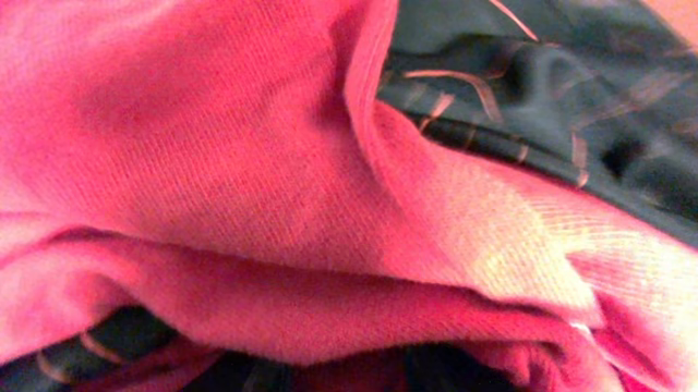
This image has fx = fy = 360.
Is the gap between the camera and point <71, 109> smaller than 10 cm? Yes
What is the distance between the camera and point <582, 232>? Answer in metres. 0.067 m
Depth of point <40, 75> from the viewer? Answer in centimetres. 7.5 cm
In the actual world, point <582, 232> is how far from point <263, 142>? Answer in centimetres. 6.4 cm
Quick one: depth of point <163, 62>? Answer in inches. 2.9 in
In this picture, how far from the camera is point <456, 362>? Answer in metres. 0.061 m
